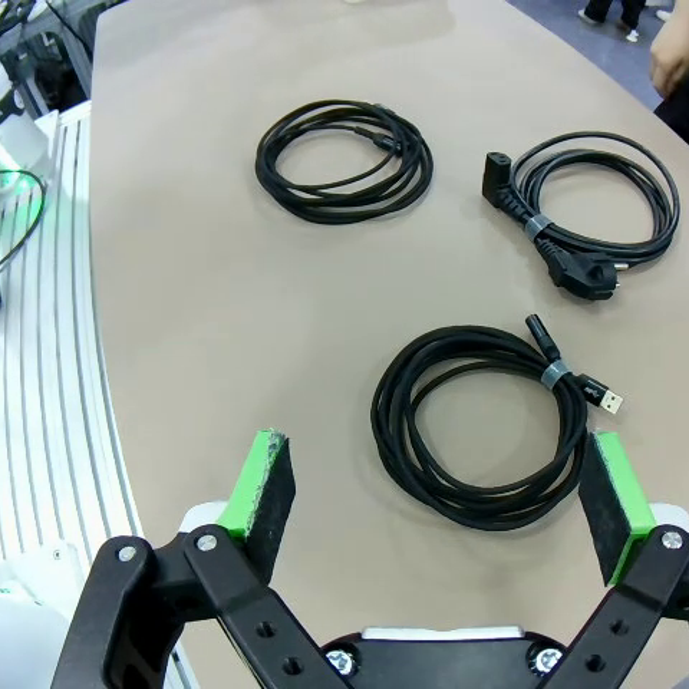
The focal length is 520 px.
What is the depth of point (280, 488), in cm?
12.4
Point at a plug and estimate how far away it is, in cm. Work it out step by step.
Pixel: (587, 276)
Edges: (547, 265), (616, 282)
Size in pixels = √((616 − 547)² + (282 − 265)²) = 71 px
Actual size ≈ 5.2 cm
Depth = focal length × actual size / size in pixels = 520 × 5.2 / 71 = 38.1 cm
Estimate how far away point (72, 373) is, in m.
0.507
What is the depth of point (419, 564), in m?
0.289
